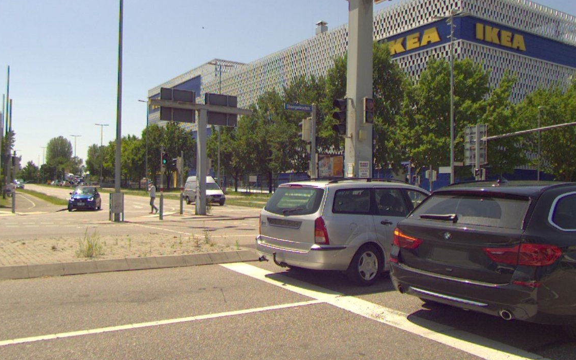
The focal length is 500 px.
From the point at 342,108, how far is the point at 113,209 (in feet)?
48.0

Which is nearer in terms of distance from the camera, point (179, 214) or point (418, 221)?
point (418, 221)

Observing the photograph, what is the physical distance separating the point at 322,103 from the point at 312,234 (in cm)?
6225

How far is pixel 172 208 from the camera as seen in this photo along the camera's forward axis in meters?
29.4

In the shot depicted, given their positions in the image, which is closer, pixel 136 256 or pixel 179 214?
pixel 136 256

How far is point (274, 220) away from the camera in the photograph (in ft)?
23.1

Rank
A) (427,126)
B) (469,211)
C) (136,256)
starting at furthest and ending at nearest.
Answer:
(427,126)
(136,256)
(469,211)

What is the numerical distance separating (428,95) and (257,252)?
49615 mm

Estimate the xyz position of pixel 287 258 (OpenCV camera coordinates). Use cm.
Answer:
(-2, 100, 672)

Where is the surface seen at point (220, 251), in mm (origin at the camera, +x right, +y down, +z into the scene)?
(-1214, 1239, 8932)

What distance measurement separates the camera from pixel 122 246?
8.86m

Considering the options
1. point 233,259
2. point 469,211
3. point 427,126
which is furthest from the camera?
point 427,126

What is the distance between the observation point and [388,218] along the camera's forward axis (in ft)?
17.3

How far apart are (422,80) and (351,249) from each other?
4929 cm

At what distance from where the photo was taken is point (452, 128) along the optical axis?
5225cm

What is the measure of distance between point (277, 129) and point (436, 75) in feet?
84.5

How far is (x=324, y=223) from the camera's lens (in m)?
6.85

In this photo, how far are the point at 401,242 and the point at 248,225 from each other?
276 cm

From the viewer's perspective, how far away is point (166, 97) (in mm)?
26814

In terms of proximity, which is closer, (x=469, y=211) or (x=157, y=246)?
(x=469, y=211)

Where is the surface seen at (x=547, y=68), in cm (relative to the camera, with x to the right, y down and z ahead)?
(4006, -1669, 8299)

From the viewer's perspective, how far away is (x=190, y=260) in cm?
852

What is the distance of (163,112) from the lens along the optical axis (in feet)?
89.2
